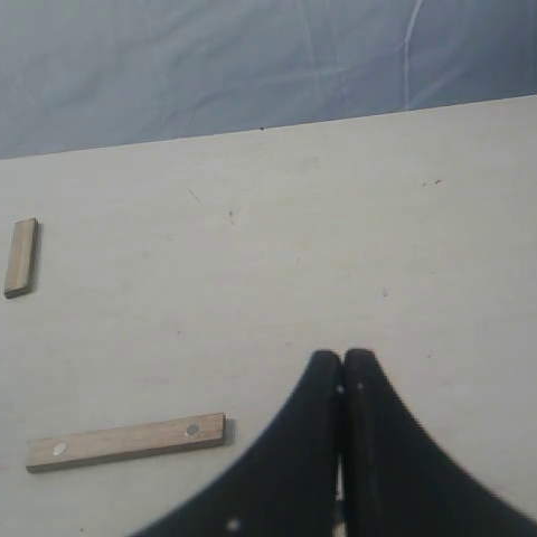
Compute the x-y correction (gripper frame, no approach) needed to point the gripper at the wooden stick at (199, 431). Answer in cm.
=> 8.3 cm to the left / 14.2 cm down.
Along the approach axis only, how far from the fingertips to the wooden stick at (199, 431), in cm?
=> 16.6 cm.
